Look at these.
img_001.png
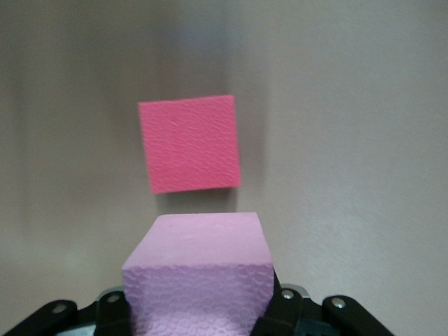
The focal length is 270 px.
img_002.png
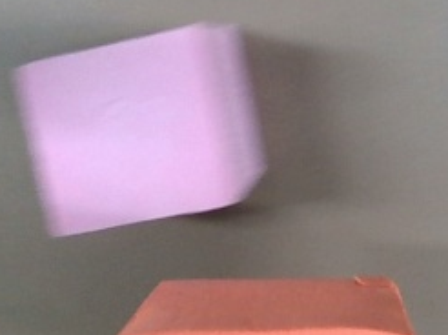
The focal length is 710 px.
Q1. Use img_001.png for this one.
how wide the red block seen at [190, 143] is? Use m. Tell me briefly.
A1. 0.060 m wide.

